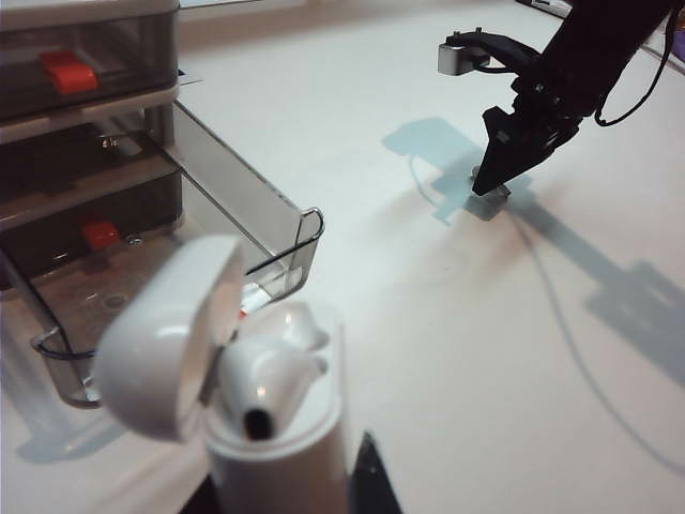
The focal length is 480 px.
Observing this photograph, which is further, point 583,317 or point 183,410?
point 583,317

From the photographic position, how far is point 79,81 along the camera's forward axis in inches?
8.55

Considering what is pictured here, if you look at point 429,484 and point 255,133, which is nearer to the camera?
point 429,484

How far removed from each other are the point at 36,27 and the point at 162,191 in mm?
124

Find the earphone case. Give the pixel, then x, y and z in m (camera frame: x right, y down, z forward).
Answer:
(274, 428), at (-0.010, 0.022, 0.064)

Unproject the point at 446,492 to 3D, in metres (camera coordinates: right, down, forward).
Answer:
(0.050, 0.122, 0.255)

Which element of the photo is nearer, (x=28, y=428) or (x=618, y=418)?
(x=28, y=428)

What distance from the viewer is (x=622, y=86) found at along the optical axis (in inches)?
29.42

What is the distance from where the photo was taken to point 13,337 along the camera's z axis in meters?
0.262

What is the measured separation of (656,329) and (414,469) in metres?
0.243

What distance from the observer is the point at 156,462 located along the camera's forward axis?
23.5 centimetres

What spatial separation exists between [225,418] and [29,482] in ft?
0.700

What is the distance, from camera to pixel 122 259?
0.314 metres

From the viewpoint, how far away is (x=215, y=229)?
0.347m

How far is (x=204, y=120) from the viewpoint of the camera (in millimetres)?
443

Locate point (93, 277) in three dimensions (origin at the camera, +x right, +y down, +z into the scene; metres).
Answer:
(-0.158, 0.012, 0.300)

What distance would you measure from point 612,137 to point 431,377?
18.48 inches

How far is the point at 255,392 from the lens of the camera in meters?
0.064
